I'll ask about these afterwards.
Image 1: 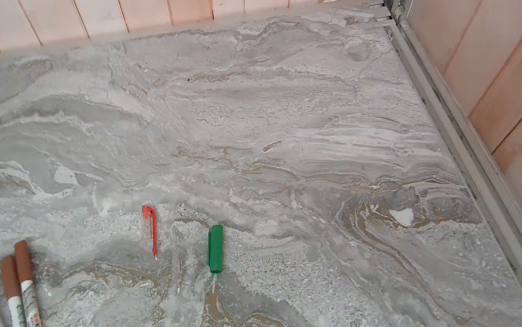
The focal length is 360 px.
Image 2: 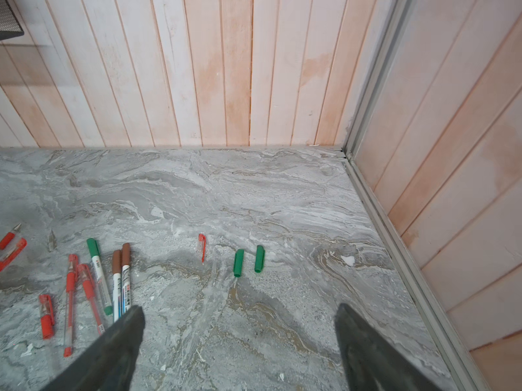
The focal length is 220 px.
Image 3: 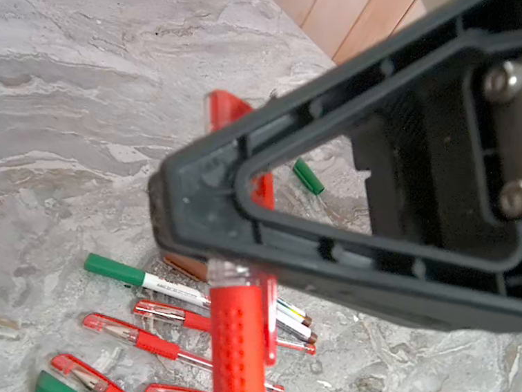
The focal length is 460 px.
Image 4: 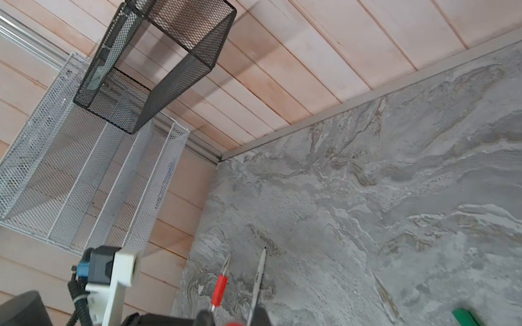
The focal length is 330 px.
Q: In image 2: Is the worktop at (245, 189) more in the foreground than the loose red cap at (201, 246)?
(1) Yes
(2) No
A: (2) No
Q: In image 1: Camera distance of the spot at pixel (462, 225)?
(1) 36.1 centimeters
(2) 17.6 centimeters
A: (1) 36.1 centimeters
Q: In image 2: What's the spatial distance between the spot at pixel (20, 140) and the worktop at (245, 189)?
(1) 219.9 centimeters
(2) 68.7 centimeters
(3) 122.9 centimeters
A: (2) 68.7 centimeters
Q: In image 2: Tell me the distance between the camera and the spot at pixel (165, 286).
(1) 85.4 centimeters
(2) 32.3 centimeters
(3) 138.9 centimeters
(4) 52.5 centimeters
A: (2) 32.3 centimeters
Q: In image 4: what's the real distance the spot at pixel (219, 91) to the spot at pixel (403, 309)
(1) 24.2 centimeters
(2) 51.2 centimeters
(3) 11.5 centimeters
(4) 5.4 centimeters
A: (2) 51.2 centimeters
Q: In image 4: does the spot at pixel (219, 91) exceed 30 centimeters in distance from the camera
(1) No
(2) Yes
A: (2) Yes
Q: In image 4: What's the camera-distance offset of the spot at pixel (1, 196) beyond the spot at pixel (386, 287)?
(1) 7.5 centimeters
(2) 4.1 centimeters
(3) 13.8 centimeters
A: (3) 13.8 centimeters
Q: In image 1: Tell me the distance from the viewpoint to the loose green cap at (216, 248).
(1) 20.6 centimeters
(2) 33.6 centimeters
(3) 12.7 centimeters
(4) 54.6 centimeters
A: (2) 33.6 centimeters
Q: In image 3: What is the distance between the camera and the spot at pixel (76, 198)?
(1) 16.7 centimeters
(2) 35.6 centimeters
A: (2) 35.6 centimeters
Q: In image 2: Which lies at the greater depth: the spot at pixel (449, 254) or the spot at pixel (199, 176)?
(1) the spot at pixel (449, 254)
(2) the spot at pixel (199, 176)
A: (2) the spot at pixel (199, 176)
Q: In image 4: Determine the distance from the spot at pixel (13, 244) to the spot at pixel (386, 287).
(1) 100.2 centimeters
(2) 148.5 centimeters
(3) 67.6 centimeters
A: (3) 67.6 centimeters
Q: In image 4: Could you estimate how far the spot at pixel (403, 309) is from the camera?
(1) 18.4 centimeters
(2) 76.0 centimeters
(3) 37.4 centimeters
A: (3) 37.4 centimeters
